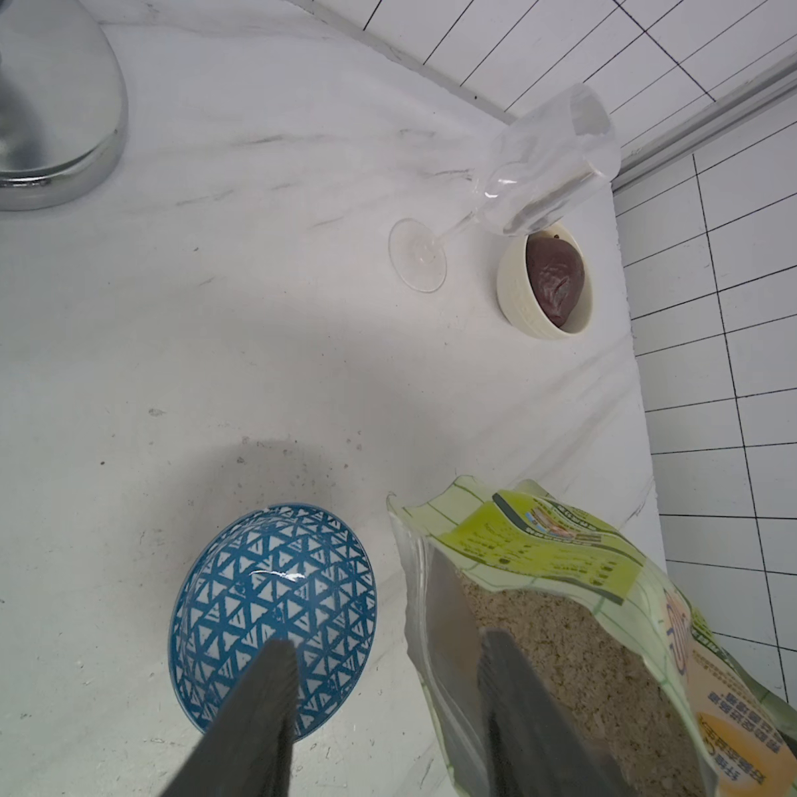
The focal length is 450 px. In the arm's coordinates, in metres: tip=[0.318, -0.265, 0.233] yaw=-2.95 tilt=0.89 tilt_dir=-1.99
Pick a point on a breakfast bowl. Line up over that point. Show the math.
Breakfast bowl: pixel (269, 606)
Where the gripper would land: (156, 557)
Error right in the image: about 0.052 m
Error up in the image: about -0.023 m
Image right, in the arm's axes = (cos(yaw), sin(yaw)) = (cos(-2.95), sin(-2.95)) = (-0.982, -0.190)
Image up, in the arm's axes = (-sin(yaw), cos(yaw)) = (0.190, -0.982)
Move = error right * image right + error up * image up = 0.052 * (-0.982, -0.190) + (-0.023) * (0.190, -0.982) = (-0.055, 0.013) m
Target = tip + move = (0.318, -0.265) + (-0.055, 0.013) = (0.263, -0.252) m
Length of the move = sqrt((-0.055)^2 + 0.013^2) = 0.057 m
Lined up to begin with (within 0.02 m)? 0.057 >= 0.02, so no
